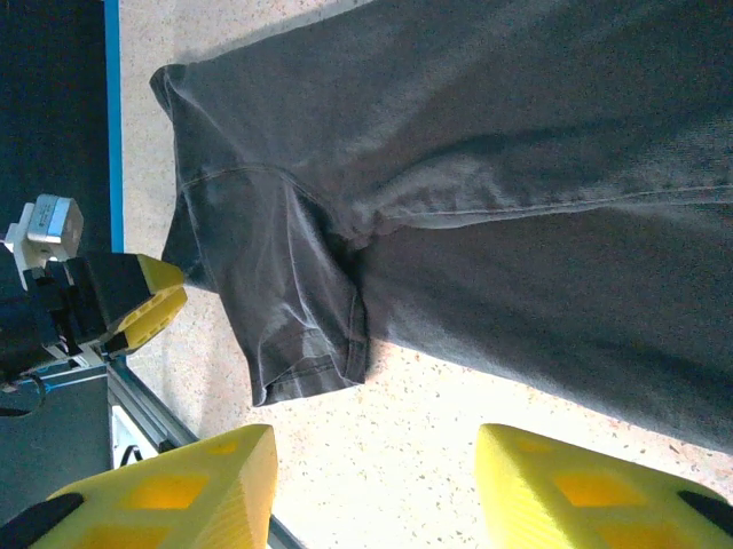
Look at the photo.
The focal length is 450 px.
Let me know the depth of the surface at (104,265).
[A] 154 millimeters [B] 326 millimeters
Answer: B
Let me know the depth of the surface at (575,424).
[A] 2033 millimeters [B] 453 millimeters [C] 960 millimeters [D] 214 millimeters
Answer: D
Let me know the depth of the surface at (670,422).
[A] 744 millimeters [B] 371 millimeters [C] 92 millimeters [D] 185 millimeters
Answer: D
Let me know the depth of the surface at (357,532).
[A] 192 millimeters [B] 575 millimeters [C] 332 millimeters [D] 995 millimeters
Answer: C
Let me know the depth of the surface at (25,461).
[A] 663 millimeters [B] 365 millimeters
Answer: A
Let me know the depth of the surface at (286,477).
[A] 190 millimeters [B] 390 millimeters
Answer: B
